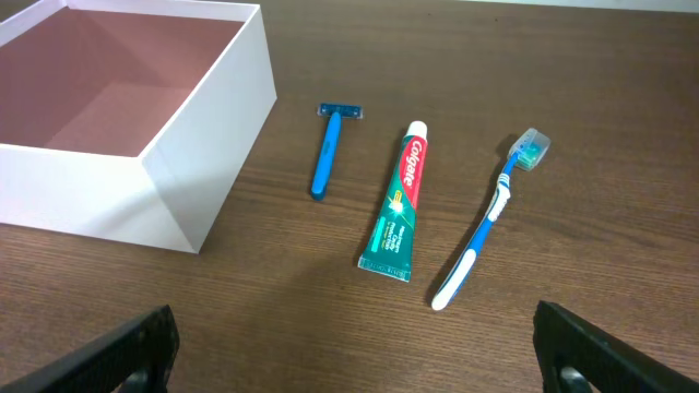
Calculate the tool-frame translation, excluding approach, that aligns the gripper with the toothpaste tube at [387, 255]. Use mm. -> Right: 26 mm, then down: 63 mm
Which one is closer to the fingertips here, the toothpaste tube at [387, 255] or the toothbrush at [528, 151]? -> The toothpaste tube
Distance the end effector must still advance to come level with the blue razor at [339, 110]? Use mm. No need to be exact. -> Approx. 271 mm
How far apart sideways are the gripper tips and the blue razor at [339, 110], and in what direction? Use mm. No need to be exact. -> Left: 9 mm
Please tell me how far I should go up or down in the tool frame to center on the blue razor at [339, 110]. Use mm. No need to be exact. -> Up: 4 mm
